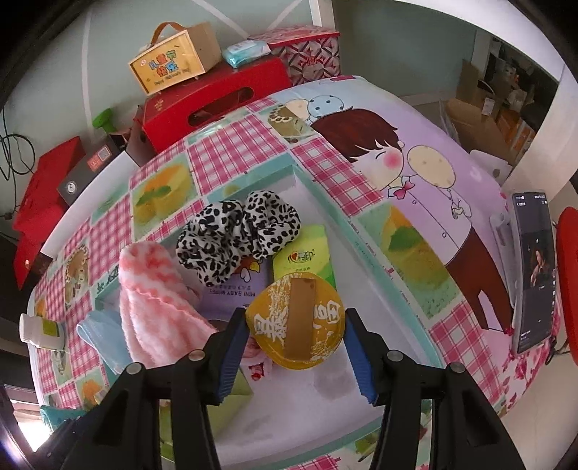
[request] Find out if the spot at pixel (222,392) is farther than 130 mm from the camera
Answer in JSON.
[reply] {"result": false}
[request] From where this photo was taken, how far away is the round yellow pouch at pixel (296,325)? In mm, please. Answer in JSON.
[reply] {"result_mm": 106}
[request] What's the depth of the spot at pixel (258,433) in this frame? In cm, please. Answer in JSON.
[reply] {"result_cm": 14.2}
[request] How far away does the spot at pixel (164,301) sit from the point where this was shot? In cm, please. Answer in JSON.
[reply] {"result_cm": 13.1}
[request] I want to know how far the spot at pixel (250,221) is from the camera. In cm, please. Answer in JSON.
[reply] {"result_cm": 15.5}
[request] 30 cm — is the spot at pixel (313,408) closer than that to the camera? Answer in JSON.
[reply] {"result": true}
